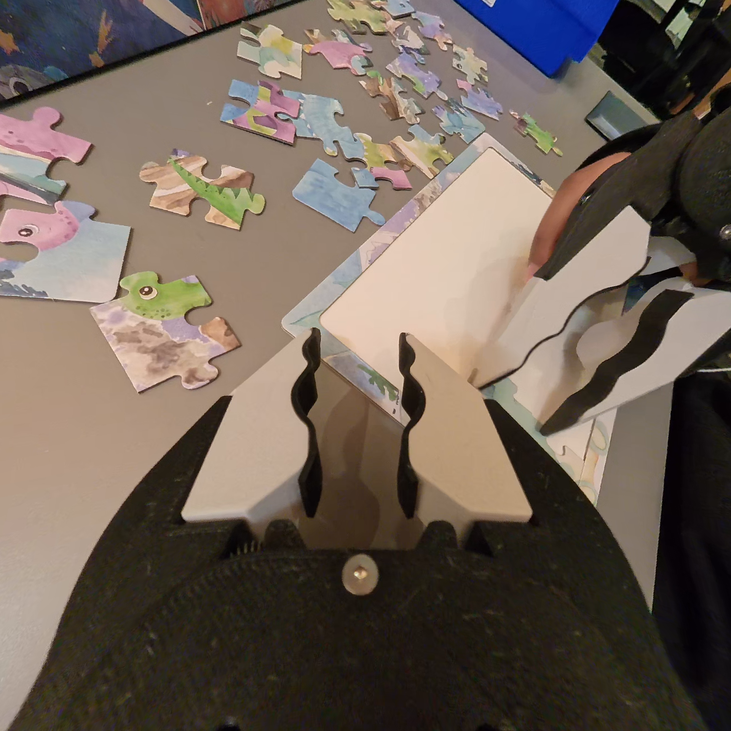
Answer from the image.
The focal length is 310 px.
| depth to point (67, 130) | 164 mm |
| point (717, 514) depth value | 187 mm |
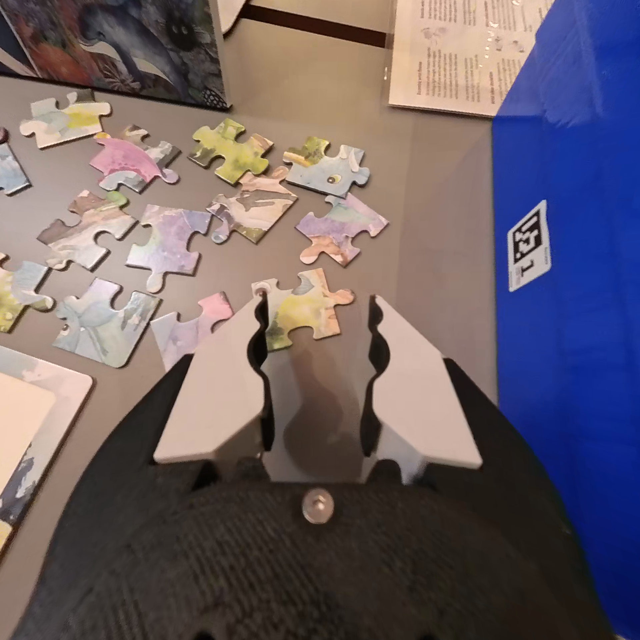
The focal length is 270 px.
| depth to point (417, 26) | 240 mm |
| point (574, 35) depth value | 129 mm |
